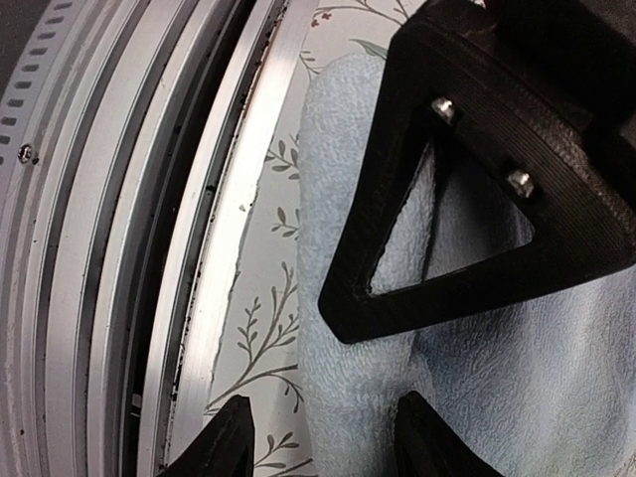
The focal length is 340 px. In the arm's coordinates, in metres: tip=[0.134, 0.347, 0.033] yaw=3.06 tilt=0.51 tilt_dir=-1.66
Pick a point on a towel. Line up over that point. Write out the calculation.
Towel: at (531, 380)
Going straight down, the gripper lands at: (324, 409)
Error right in the image ≈ 0.079 m
Error up in the image ≈ -0.004 m
Image right, in the arm's axes = (cos(yaw), sin(yaw)) = (cos(3.06), sin(3.06)) = (-0.997, 0.082)
Image up, in the arm's axes = (-sin(yaw), cos(yaw)) = (-0.082, -0.997)
Move = error right × image right + error up × image up = 0.079 × (-0.997, 0.082) + (-0.004) × (-0.082, -0.997) = (-0.078, 0.010) m
Goal = tip + move = (0.134, 0.347) + (-0.078, 0.010) = (0.056, 0.357) m
Length of the move = √((-0.078)² + 0.010²) = 0.079 m
Lined up to begin with (within 0.02 m)? 0.079 ≥ 0.02, so no
